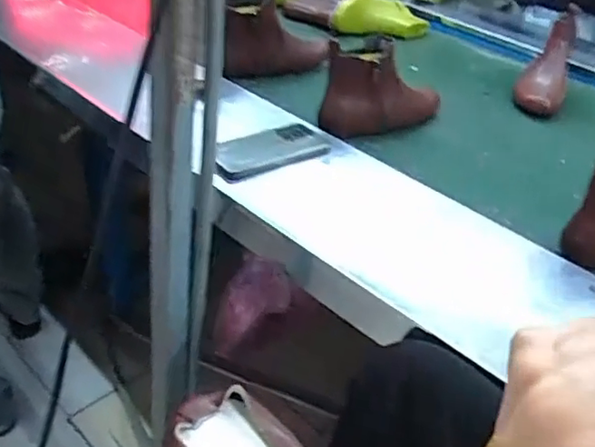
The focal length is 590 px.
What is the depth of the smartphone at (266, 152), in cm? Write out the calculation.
Opposite edges: (216, 170), (326, 138)
Actual size parallel to the image plane ≈ 15.8 cm
Size in the image = √((326 - 216)² + (170 - 138)²) = 115 px
Depth = focal length × actual size / size in the image = 590 × 15.8 / 115 = 81.1 cm
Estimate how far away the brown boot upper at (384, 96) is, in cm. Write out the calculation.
Opposite edges: (322, 101), (440, 101)
Actual size parallel to the image plane ≈ 19.2 cm
Size in the image = 440 - 322 = 118 px
Depth = focal length × actual size / size in the image = 590 × 19.2 / 118 = 96.0 cm
